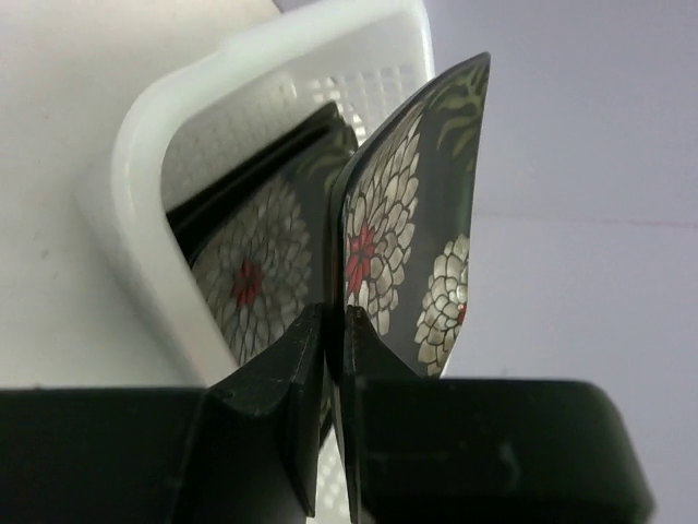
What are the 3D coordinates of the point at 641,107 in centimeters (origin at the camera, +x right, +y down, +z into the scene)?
(26.2, -14.4, 38.0)

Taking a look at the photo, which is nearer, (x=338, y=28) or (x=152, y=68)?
(x=338, y=28)

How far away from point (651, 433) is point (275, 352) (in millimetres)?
555

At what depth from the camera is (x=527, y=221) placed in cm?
61.9

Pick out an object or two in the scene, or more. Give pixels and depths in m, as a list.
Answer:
- bin (136, 176): 0.106 m

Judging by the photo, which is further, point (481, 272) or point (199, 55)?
point (481, 272)

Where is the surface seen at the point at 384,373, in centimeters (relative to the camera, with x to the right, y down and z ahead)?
(0.7, 2.1, 8.5)

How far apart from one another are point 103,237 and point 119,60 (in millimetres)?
83

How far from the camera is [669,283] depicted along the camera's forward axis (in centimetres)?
52.0

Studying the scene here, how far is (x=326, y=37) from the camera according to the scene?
0.559 ft

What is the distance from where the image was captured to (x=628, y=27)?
1.060ft

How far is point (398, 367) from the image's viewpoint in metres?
0.090

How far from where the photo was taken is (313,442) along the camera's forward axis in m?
0.106

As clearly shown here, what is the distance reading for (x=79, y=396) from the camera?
0.034 meters

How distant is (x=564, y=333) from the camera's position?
1.816ft

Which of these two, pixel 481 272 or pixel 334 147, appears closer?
pixel 334 147

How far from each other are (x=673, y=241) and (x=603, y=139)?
0.207 m

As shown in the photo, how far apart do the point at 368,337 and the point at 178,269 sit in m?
0.056
